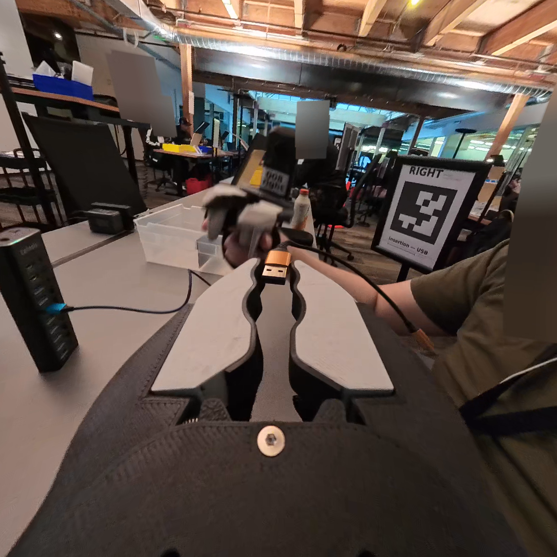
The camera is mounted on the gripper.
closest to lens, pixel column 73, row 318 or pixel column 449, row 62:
pixel column 73, row 318
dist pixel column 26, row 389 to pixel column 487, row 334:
54 cm
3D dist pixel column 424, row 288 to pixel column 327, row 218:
199 cm
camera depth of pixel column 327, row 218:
227 cm
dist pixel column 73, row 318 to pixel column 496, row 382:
57 cm
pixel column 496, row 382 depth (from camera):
25 cm
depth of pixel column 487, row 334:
28 cm
